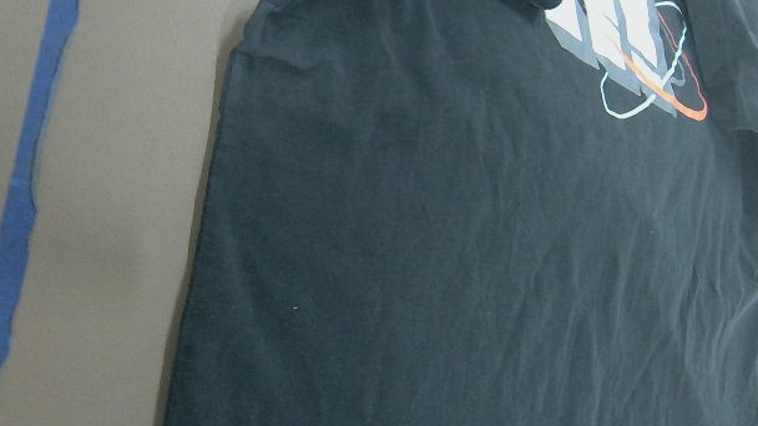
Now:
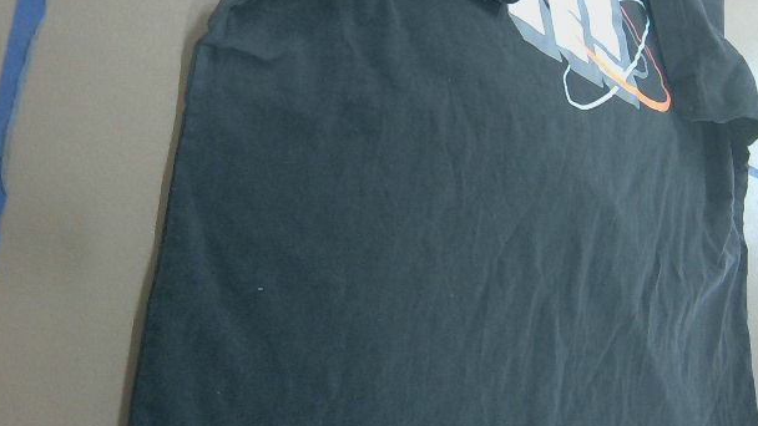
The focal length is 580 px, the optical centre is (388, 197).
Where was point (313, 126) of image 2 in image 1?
[349, 137]
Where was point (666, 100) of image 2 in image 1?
[703, 108]
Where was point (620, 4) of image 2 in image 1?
[657, 9]
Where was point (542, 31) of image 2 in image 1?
[580, 38]
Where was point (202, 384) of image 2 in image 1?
[235, 408]
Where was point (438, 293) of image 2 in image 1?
[474, 311]
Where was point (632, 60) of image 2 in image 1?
[669, 67]
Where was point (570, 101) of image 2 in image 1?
[607, 110]
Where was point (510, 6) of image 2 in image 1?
[547, 12]
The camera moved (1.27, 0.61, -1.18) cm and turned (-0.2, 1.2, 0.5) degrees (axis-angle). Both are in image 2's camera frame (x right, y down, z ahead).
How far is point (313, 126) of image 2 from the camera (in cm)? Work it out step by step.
In image 1: (349, 137)
Lens distortion: small
With the camera's turn undone = (349, 137) rotated by (0.2, -1.2, -0.5) degrees = (336, 135)
Shift in x = 336 - 313 = 23 px
Pixels from centre = 336 - 388 = -52 px
Depth = (focal length × move right - pixels from centre × move ahead) / shift = (580 × 1.27 - (-52) × (-1.18)) / 23 = (736.6 - 61.36) / 23 = 675.24 / 23 = 29.4 cm
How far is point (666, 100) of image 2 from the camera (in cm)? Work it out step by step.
In image 1: (703, 108)
Lens distortion: small
With the camera's turn undone = (703, 108) rotated by (0.2, -1.2, -0.5) degrees = (687, 104)
Shift in x = 687 - 666 = 21 px
Pixels from centre = 687 - 388 = 299 px
Depth = (focal length × move right - pixels from centre × move ahead) / shift = (580 × 1.27 - 299 × (-1.18)) / 21 = (736.6 - (-352.82)) / 21 = 1089.42 / 21 = 51.9 cm
